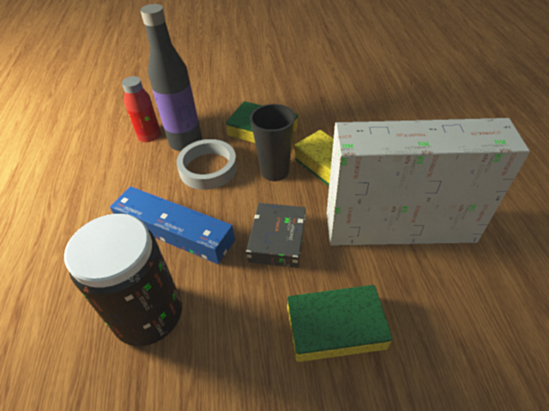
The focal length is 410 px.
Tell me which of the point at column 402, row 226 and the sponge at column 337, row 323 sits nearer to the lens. the sponge at column 337, row 323
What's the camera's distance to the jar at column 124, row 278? 379 mm
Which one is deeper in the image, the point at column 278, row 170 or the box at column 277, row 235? the point at column 278, row 170
